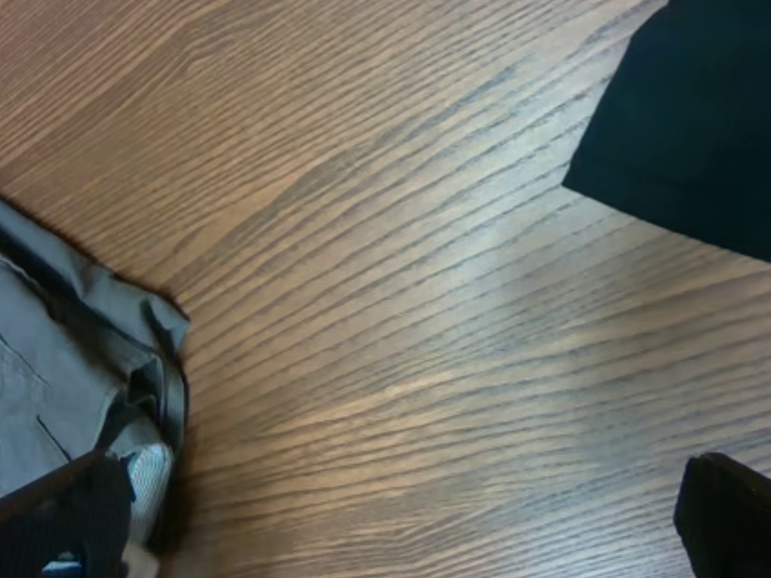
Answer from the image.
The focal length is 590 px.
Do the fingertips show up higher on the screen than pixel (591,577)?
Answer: yes
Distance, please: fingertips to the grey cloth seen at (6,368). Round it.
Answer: 0.37 meters
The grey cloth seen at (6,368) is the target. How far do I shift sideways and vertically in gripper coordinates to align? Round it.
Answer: 0.25 meters left, then 0.14 meters down
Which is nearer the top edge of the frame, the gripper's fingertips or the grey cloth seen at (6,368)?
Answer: the grey cloth seen at (6,368)
